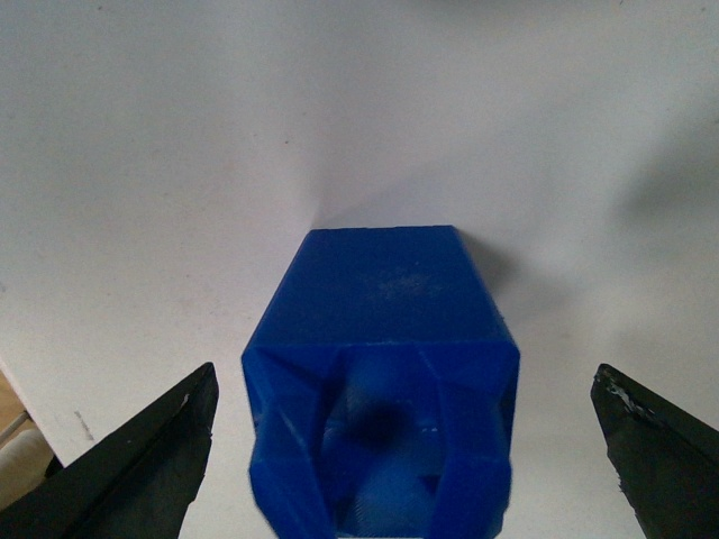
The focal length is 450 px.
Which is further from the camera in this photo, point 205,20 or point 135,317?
point 135,317

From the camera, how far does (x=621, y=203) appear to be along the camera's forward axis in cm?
12.6

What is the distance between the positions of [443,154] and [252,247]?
0.201ft

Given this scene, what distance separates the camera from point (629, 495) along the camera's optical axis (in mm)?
89

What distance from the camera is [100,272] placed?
13.9 centimetres

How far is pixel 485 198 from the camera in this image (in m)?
0.13

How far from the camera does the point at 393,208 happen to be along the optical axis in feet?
0.42

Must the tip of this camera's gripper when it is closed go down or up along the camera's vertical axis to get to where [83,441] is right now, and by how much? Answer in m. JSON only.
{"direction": "down", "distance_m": 0.041}

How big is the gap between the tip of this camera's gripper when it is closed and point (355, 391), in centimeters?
3.0

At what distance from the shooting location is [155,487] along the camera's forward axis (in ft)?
0.24

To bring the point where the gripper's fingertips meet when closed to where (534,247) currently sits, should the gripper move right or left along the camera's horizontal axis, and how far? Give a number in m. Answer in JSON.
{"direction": "right", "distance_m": 0.043}

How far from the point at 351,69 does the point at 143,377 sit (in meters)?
0.12

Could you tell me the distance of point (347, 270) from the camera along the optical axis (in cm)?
10.0

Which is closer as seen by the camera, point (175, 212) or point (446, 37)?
point (446, 37)

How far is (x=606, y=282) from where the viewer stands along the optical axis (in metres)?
0.14

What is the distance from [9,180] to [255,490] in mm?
124

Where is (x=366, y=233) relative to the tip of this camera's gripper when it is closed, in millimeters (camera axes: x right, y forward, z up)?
(-6, 22, 34)

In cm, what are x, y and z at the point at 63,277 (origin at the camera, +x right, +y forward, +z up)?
(-9.4, 14.0, -0.1)

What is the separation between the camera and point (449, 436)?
0.06m

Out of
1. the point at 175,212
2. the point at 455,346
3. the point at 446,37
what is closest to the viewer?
the point at 455,346

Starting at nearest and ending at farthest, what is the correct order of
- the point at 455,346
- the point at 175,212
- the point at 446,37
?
the point at 455,346, the point at 446,37, the point at 175,212

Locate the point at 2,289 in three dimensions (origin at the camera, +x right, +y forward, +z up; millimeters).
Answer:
(-115, 142, -5)

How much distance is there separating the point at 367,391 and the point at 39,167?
11.9cm

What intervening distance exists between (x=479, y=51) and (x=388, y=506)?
10.5 centimetres

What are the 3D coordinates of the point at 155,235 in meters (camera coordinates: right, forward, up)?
(-0.061, 0.133, 0.012)

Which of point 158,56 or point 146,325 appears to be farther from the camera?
point 146,325

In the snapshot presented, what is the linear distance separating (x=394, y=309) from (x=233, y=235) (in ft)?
0.23
